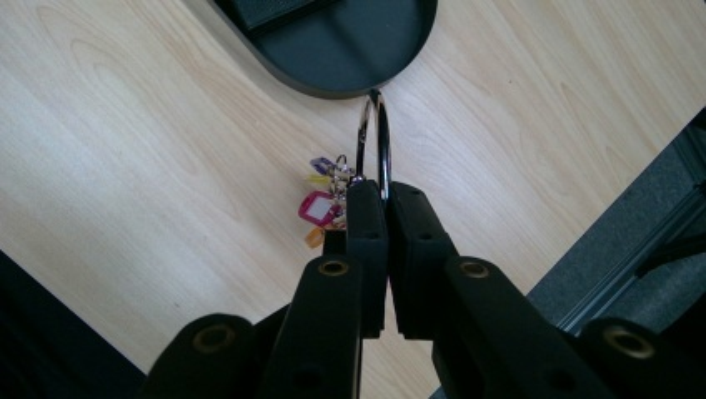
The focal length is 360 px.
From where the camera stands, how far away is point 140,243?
0.899ft

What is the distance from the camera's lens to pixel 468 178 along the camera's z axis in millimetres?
319

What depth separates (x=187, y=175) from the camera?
27.7cm

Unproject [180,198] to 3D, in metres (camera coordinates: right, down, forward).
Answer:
(-0.132, 0.000, 0.277)

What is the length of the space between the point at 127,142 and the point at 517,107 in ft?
1.062

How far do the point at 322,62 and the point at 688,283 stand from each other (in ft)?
4.927

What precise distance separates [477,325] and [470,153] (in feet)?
0.918

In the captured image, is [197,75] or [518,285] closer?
[197,75]

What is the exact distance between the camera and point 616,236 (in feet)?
3.705

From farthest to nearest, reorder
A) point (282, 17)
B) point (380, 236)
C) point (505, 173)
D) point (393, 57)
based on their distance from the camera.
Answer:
1. point (505, 173)
2. point (393, 57)
3. point (282, 17)
4. point (380, 236)

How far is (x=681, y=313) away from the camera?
119.8cm

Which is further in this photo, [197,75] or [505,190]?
[505,190]

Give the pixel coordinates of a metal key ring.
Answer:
(372, 138)

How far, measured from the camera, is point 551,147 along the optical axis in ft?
1.092

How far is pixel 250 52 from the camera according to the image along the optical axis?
28.1 centimetres

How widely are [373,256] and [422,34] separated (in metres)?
0.263

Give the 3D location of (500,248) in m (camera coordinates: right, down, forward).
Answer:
(0.134, 0.045, 0.328)

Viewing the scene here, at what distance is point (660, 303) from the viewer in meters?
1.177
